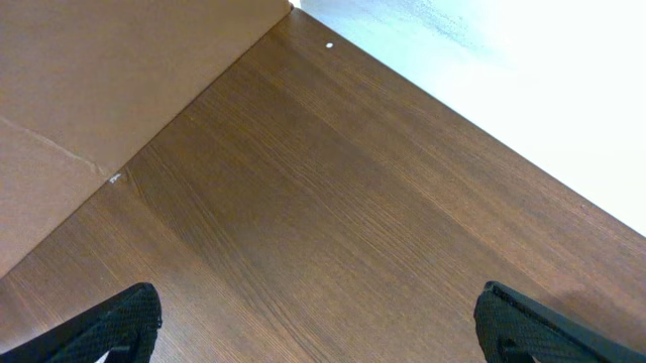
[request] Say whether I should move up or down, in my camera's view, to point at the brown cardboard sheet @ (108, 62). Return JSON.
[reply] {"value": "up"}
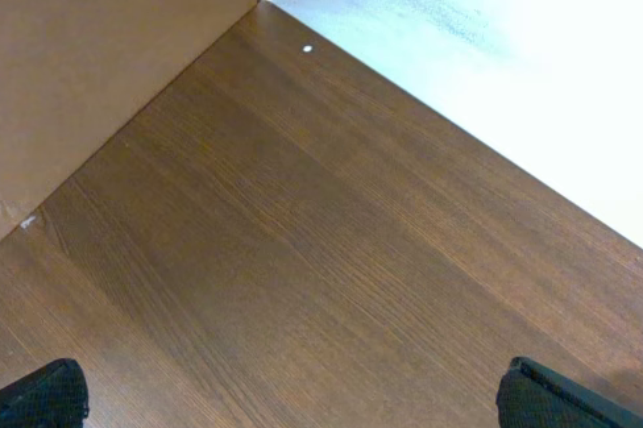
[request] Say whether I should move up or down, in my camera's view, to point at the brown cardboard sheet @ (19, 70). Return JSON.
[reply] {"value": "up"}
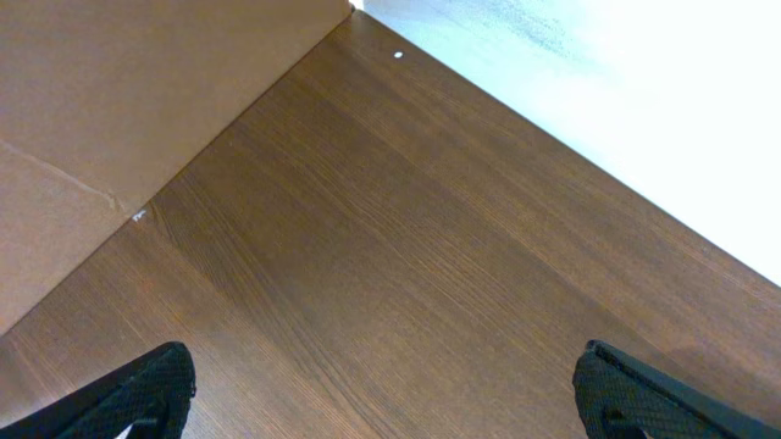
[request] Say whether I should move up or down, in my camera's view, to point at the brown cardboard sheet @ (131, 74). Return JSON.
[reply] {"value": "up"}
